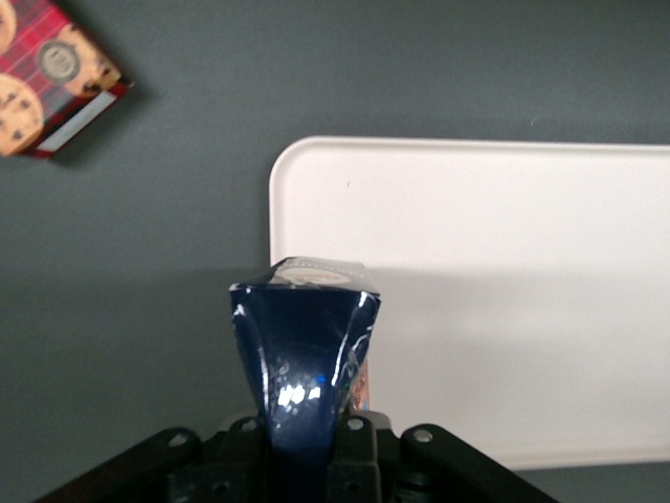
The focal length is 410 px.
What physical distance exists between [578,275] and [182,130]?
297mm

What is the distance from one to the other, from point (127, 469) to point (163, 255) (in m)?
0.189

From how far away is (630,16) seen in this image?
0.290m

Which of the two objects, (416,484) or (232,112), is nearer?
(416,484)

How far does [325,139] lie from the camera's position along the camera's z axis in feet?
0.871

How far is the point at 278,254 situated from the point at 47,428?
199 mm

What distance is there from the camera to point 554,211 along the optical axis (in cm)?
29.1

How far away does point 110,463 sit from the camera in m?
0.100

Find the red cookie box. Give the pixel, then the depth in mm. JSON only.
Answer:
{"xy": [46, 72], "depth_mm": 229}

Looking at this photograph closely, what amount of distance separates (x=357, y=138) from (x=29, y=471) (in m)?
0.318

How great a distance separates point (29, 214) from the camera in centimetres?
25.7

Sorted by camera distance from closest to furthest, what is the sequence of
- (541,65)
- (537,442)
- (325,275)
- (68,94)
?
(325,275), (68,94), (541,65), (537,442)

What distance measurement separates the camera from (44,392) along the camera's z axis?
27.3 cm

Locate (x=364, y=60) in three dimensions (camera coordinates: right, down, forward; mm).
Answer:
(18, -129, 266)

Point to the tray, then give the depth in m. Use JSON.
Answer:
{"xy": [504, 262], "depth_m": 0.290}

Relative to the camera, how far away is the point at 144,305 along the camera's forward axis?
0.891 feet

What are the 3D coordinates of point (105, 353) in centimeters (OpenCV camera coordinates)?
(-15.8, 6.5, 27.3)

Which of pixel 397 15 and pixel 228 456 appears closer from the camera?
pixel 228 456

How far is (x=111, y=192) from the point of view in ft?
0.855
